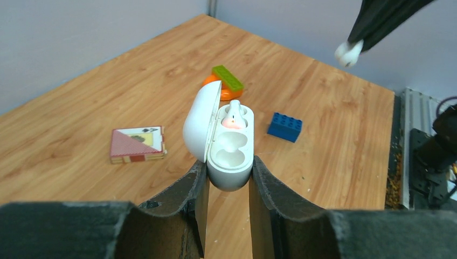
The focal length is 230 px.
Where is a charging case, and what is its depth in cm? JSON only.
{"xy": [219, 145], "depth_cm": 12.3}
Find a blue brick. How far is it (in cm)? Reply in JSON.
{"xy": [284, 129], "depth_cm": 48.9}
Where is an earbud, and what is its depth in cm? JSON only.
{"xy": [234, 121], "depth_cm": 13.3}
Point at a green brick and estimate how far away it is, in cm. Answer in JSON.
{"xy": [221, 71], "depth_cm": 58.4}
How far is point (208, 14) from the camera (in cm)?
89.9
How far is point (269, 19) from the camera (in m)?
0.811
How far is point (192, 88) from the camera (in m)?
0.573
